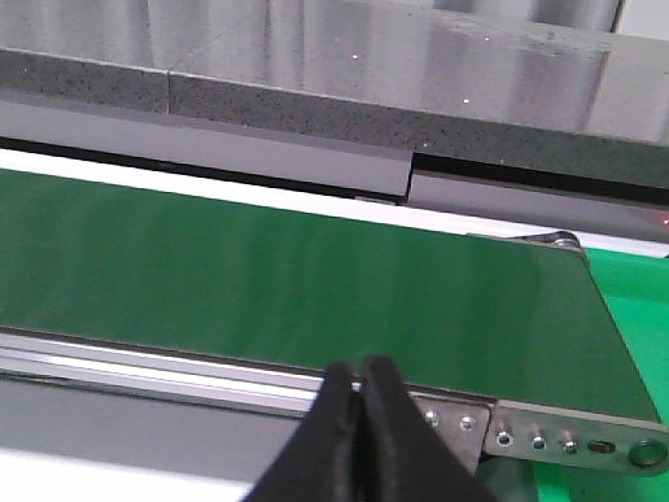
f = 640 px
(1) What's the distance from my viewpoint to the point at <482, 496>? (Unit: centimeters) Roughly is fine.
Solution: 7 centimeters.
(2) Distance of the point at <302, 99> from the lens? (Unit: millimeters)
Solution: 553 millimeters.
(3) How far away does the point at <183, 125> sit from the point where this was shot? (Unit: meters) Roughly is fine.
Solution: 0.60 meters.
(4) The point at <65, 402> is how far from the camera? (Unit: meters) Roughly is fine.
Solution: 0.34 meters.
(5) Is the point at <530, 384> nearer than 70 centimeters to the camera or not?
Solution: Yes.
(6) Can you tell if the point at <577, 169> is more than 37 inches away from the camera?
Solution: No.
